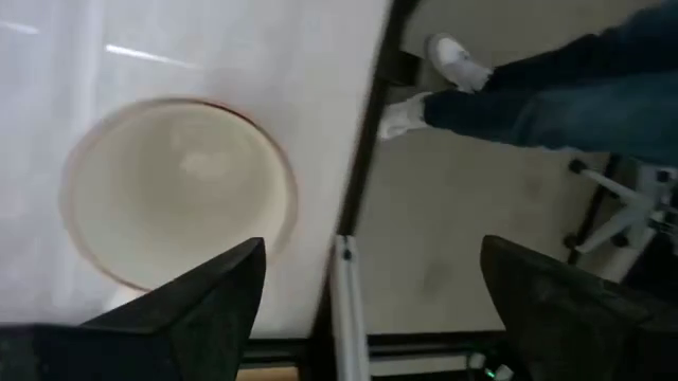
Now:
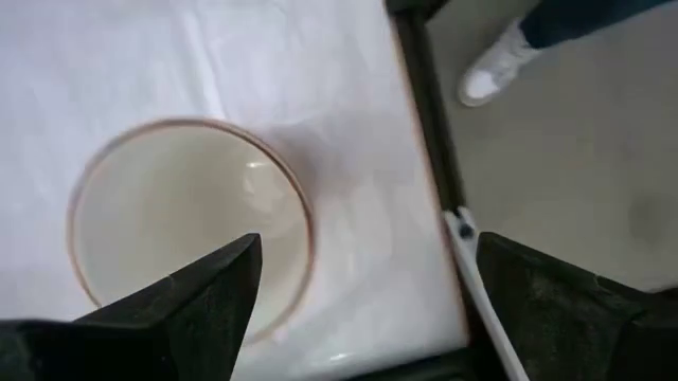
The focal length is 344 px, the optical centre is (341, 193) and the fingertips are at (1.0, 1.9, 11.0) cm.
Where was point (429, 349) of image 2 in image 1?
[280, 333]
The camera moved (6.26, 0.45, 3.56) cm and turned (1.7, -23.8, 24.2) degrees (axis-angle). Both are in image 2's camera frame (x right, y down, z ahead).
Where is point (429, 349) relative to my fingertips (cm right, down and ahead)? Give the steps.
Match in image 1: (280, 333)
Lens distortion: small
With the camera's turn undone = (280, 333) rotated by (-1.7, 23.8, -24.2) degrees = (491, 335)
Shift in x = 491 - 429 = 62 px
Pixels from centre = 491 - 341 = 150 px
Depth = (focal length * move right - pixels from centre * move ahead) / shift = (344 * 6.26 - 150 * 3.56) / 62 = (2153.44 - 534) / 62 = 1619.44 / 62 = 26.1 cm
Right of the camera = (x - centre x) * depth / focal length = (429 - 341) * 26.1 / 344 = 6.7 cm
Down from the camera = (y - centre y) * depth / focal length = (349 - 193) * 26.1 / 344 = 11.8 cm
From the fingertips = (right, down, depth) - fingertips = (6.7, 11.8, 26.1) - (1.0, 1.9, 11.0) = (5.7, 9.9, 15.1) cm
Between the fingers? no
